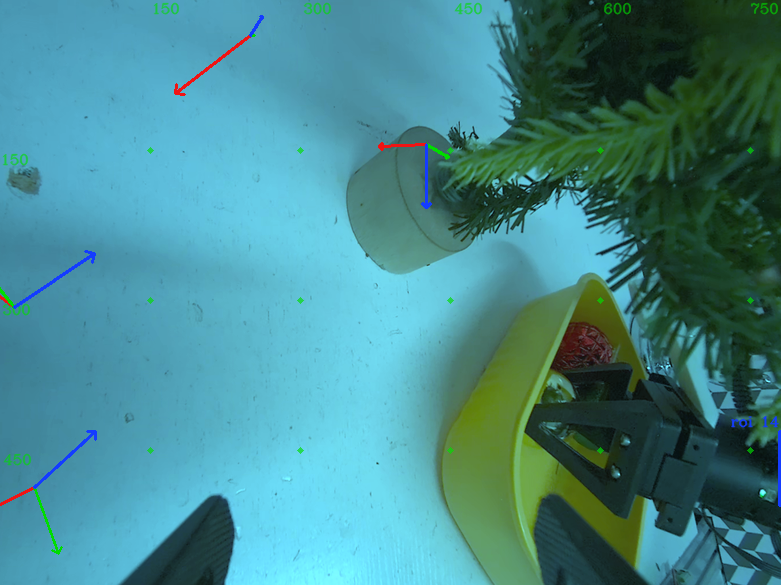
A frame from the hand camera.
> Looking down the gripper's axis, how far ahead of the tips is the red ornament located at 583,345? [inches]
8.6
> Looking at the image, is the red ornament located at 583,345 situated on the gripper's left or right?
right
